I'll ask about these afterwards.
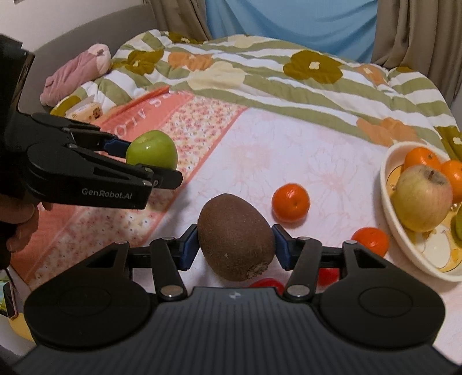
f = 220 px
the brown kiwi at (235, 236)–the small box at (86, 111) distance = 810 millimeters
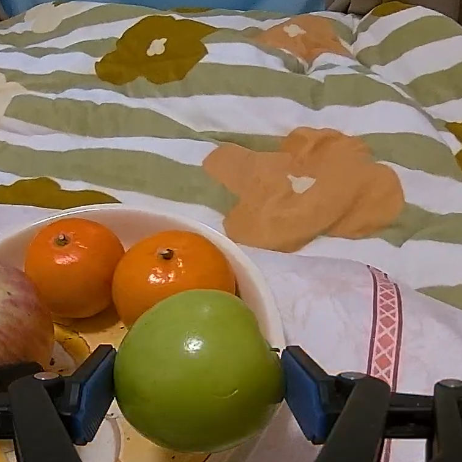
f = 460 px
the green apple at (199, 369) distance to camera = 113 millimeters
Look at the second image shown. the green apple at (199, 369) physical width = 45 millimeters
